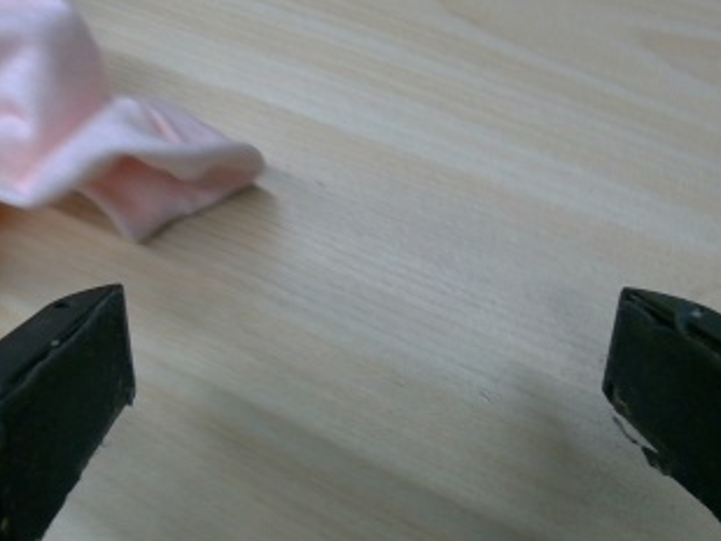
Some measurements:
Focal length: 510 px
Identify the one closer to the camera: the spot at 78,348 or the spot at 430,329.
the spot at 78,348

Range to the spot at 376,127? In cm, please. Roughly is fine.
14 cm

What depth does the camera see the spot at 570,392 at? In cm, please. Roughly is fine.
12 cm

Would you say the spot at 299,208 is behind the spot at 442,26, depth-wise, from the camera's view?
nope

